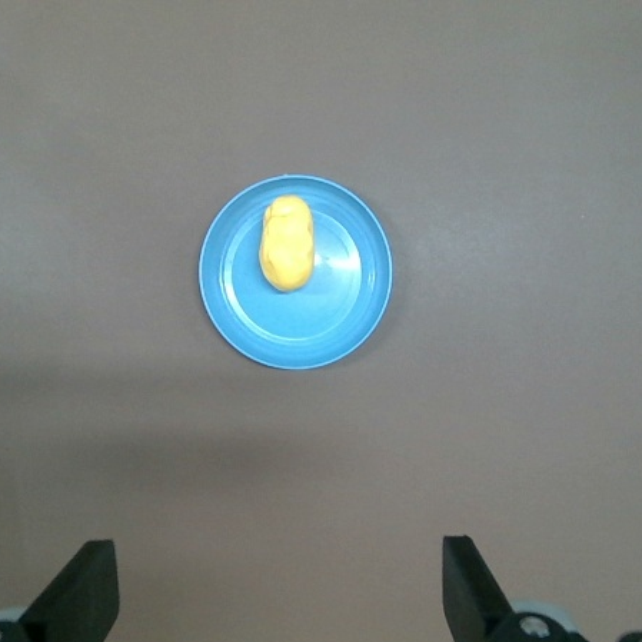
Is the fingertip distance to the potato shorter than 860 mm? (yes/no) Yes
